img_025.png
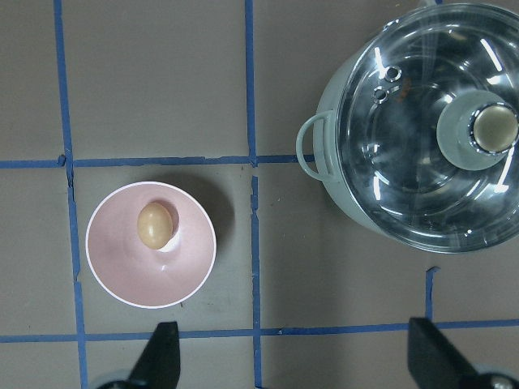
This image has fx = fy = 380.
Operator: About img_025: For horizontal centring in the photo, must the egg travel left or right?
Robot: right
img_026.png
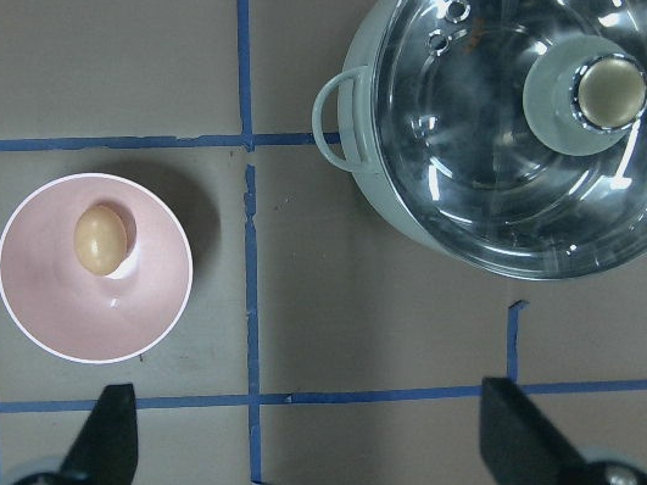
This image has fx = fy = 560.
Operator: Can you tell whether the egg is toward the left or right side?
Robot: left
